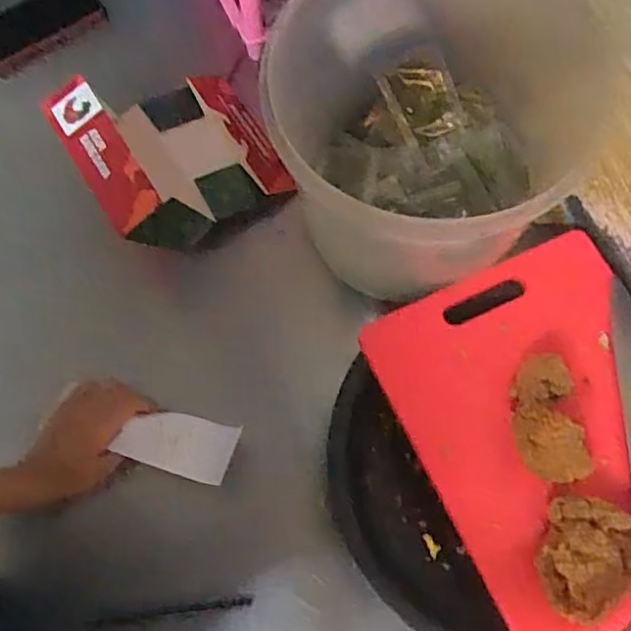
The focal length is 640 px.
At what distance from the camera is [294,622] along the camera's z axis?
1.930 feet

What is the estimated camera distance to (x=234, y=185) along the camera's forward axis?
26.70 inches

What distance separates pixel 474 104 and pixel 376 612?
0.495 m

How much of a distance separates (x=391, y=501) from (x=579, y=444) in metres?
0.171

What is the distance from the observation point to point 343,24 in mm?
727

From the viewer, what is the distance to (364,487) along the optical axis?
575 mm

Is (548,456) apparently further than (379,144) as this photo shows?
No

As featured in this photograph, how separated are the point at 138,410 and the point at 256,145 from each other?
31.2 centimetres

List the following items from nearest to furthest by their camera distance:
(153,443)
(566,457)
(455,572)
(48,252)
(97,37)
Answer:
1. (566,457)
2. (455,572)
3. (153,443)
4. (48,252)
5. (97,37)

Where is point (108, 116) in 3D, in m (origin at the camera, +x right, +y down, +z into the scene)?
(-0.199, -0.192, 0.617)

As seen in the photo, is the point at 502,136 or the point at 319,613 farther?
the point at 502,136

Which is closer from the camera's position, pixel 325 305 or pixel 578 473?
pixel 578 473

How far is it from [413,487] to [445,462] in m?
0.035

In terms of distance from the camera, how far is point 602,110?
574mm

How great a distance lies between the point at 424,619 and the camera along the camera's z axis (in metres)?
0.526

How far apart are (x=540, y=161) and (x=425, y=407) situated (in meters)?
0.274

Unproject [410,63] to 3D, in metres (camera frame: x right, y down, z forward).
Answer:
(0.093, -0.248, 0.632)

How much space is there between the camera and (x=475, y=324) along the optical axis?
1.917 ft

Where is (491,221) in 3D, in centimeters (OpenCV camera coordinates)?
(12.0, -6.4, 43.9)

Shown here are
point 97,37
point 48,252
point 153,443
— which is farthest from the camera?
point 97,37

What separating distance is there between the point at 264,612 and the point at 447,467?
217mm

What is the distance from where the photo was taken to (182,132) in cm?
68.9

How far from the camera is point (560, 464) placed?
496 millimetres
